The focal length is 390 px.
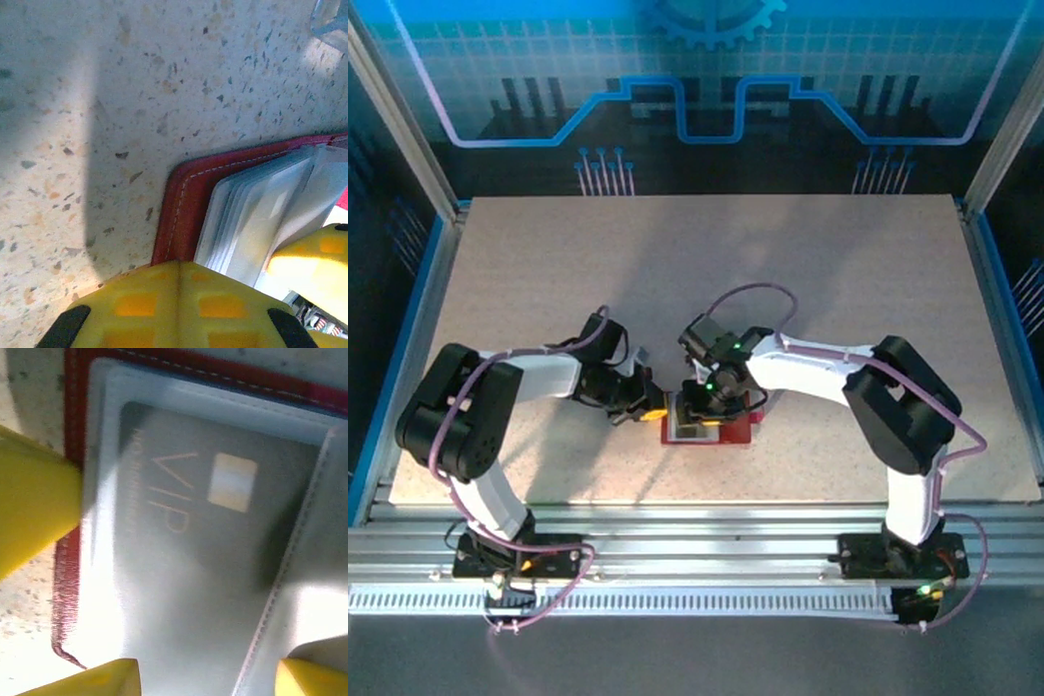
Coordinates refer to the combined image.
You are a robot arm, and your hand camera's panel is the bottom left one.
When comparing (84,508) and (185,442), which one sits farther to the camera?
(84,508)

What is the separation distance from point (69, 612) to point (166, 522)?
6.2 cm

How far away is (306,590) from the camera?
79mm

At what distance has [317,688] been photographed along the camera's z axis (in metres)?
0.070

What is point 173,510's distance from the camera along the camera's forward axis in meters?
0.086

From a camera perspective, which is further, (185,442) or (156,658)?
(156,658)

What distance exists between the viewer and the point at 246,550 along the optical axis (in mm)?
82

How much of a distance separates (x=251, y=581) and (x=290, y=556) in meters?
0.011

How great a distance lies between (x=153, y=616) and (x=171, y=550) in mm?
21

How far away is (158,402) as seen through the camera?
7.9 centimetres

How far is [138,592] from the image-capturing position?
3.92 inches

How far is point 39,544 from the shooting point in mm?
92

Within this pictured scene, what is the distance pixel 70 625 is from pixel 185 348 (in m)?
0.097

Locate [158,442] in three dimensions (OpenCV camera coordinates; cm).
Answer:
(-0.3, -1.7, 8.2)

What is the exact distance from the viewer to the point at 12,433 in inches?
4.11

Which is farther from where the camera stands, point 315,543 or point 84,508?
point 84,508

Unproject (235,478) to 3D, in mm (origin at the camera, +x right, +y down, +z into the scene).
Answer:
(12, -9, 77)
